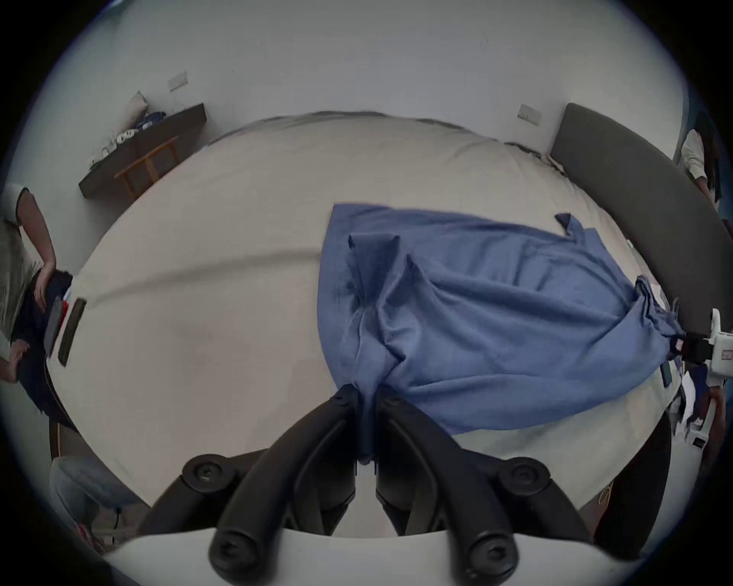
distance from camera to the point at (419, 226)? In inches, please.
10in
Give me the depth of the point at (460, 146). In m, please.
0.63m
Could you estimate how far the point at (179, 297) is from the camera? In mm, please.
199mm
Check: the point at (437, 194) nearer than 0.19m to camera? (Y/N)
N
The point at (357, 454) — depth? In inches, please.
3in
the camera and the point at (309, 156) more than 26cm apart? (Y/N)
Y
